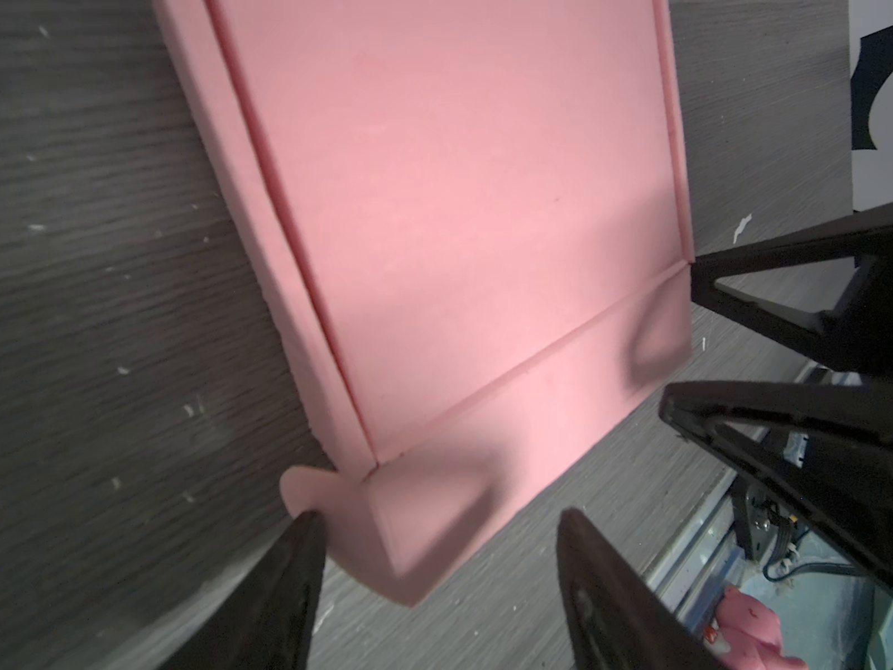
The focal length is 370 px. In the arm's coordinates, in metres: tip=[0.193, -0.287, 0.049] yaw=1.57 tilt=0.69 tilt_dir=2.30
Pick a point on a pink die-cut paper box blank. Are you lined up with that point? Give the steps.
Pink die-cut paper box blank: pixel (447, 149)
Spot straight below the gripper: (433, 536)
Offset right in the image ≈ 0.001 m
Offset up in the image ≈ 0.088 m
Image right, in the arm's axes = (cos(yaw), sin(yaw)) = (cos(1.57), sin(1.57)) = (0.001, 1.000)
Image up, in the arm's axes = (-sin(yaw), cos(yaw)) = (-1.000, 0.001)
Move = offset right · image right + offset up · image up = 0.001 · (0.001, 1.000) + 0.088 · (-1.000, 0.001) = (-0.088, 0.001) m
Target = tip + move = (0.193, -0.287) + (-0.088, 0.001) = (0.105, -0.286) m
Distance to move = √((-0.088)² + 0.001²) = 0.088 m
Lined up (within 0.02 m)? 0.088 ≥ 0.02, so no
